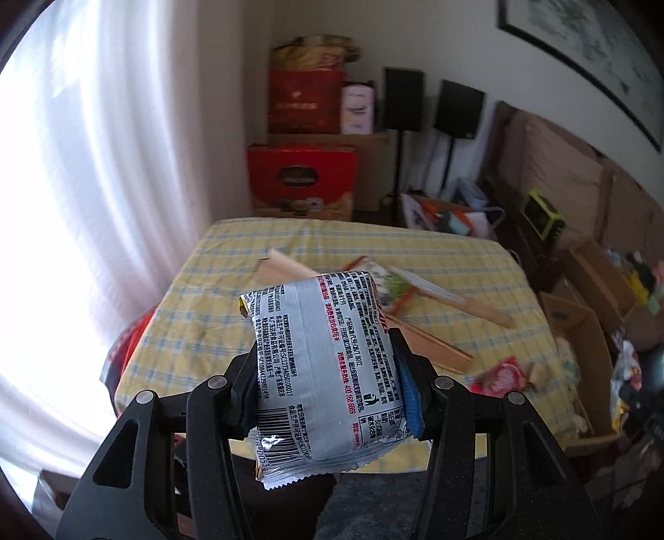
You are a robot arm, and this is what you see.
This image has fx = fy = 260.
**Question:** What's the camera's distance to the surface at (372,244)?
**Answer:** 16.9 in

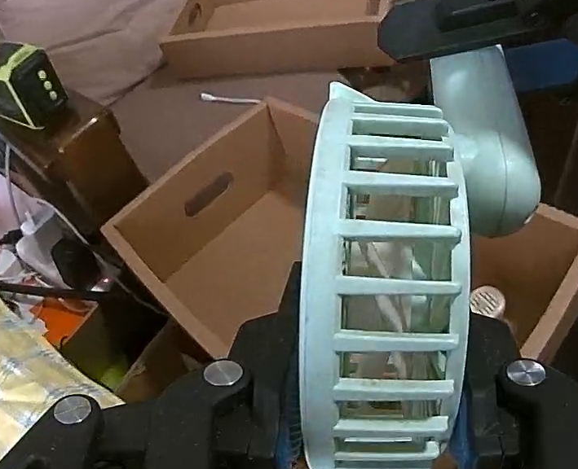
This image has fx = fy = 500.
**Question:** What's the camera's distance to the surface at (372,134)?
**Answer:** 3.8 in

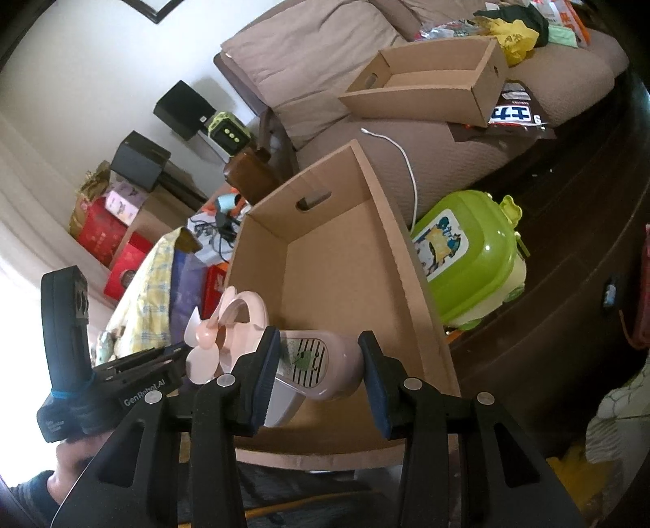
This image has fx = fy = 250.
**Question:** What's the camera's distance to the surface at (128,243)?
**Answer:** 28.1 in

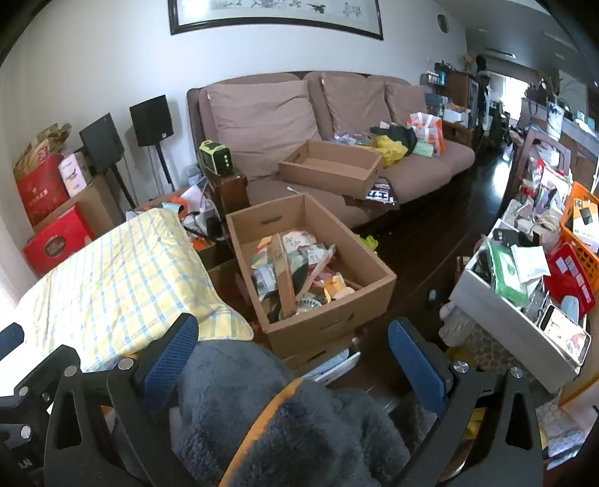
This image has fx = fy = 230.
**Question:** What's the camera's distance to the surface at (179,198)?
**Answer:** 33.8 in

